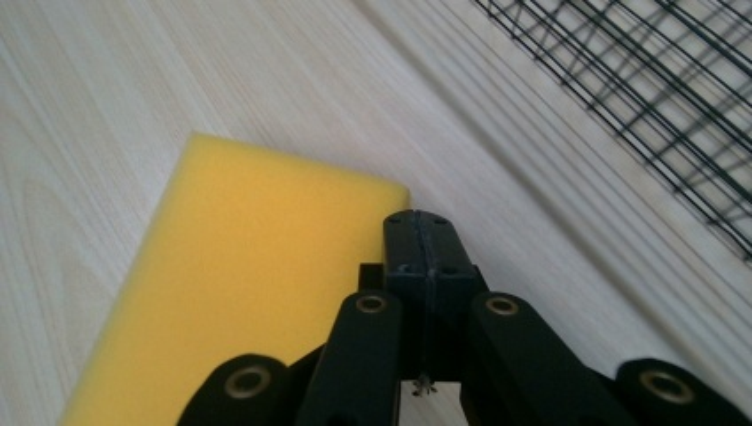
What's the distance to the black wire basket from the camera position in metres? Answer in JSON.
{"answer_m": 0.137}
